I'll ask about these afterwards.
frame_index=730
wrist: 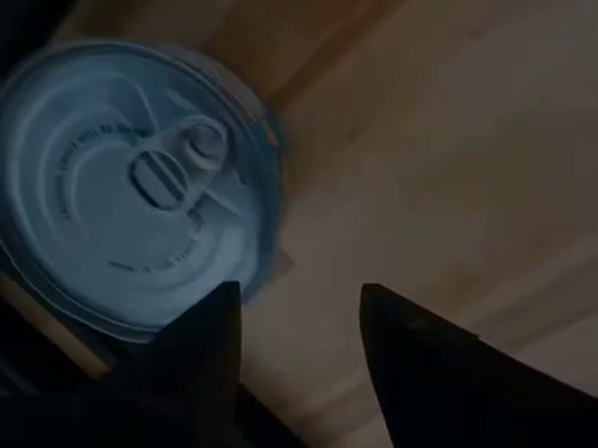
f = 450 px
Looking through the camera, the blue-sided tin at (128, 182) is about 11.7cm away.
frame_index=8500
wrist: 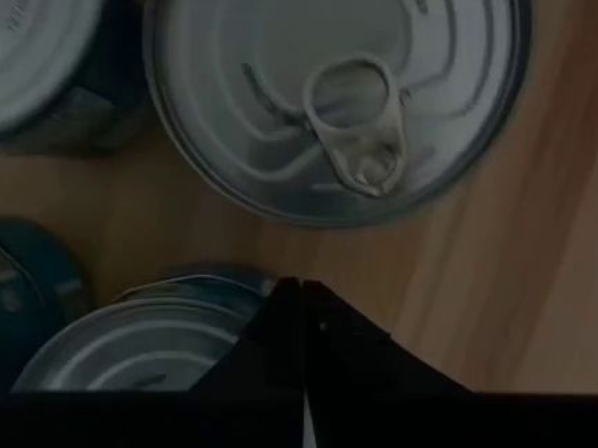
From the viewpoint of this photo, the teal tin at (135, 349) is 11.1cm away.
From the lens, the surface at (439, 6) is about 10.3cm away.
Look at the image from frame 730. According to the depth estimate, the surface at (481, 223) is 13.7cm from the camera.
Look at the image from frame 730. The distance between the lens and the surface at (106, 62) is 10.6cm.
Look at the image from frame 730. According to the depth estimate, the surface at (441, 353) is 7.1cm from the camera.
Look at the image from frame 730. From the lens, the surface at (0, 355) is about 16.3cm away.
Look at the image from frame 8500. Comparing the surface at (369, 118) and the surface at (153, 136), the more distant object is the surface at (153, 136).
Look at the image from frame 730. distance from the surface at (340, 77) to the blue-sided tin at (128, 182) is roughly 6.5cm
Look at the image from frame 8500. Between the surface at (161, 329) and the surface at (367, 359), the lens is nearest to the surface at (367, 359).
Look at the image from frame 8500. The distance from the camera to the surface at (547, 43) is 20.4cm.
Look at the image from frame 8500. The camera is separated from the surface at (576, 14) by 20.3cm.
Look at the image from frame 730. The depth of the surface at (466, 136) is 12.8cm.
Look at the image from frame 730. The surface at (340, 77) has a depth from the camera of 12.7cm.
